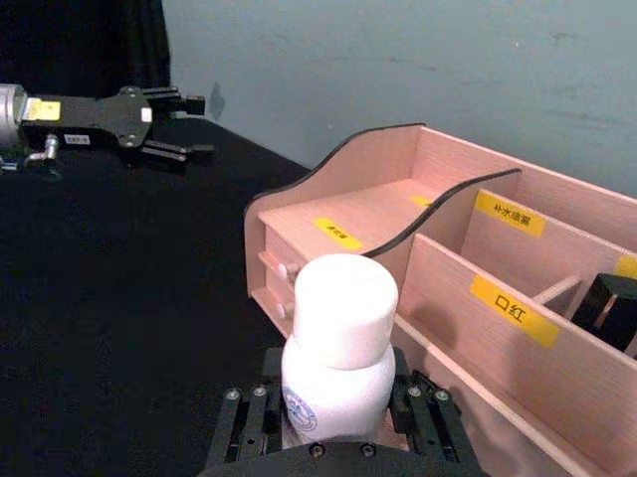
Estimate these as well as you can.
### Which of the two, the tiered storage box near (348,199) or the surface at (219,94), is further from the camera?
That would be the surface at (219,94).

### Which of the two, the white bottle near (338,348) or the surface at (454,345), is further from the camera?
That would be the surface at (454,345).

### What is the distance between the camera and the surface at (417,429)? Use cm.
The surface at (417,429) sits about 12.6 cm away.

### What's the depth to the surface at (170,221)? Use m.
About 0.465 m.

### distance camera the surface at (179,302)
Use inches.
The surface at (179,302) sits about 13.5 in away.

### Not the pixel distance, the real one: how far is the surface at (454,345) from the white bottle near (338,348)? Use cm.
My estimate is 15.5 cm.

